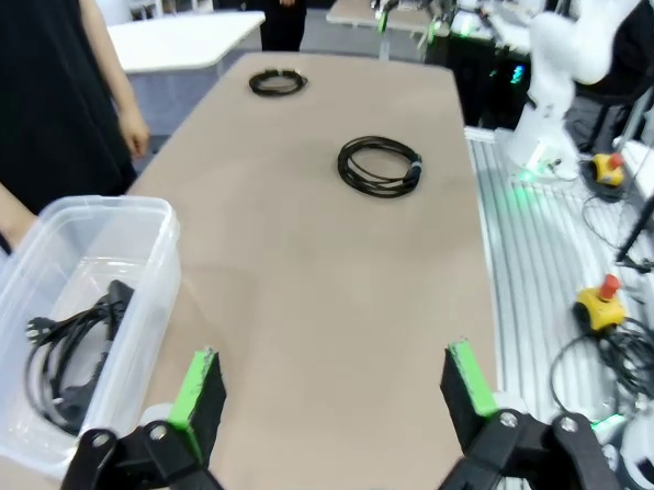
How far apart are the spot at 224,476 and the spot at 392,375 in real space, point to point? Use a full sentence.
Answer:
The estimated distance from the spot at 392,375 to the spot at 224,476 is 213 mm.
Distance, the spot at 550,275 to the spot at 158,390? Use a full sentence.
Answer:
The spot at 550,275 and the spot at 158,390 are 722 mm apart.
Please tell me the depth of the spot at 224,476 as seen from the camera. Use a full sentence.
Answer:
In this image, the depth of the spot at 224,476 is roughly 343 mm.
What distance is the spot at 550,275 from the camera at? Use a full sentence.
Answer:
In camera coordinates, the spot at 550,275 has a depth of 716 mm.
Does the camera see the spot at 545,254 at a greater distance than the spot at 612,113? Write 1 for yes and 0 for no.
Answer:
0
When you look at this picture and think about how far things are from the camera, which would you say is nearer, the spot at 631,333 or the spot at 158,390? Use a full sentence.
Answer:
Of the spot at 631,333 and the spot at 158,390, the one in front from the camera's view is the spot at 158,390.
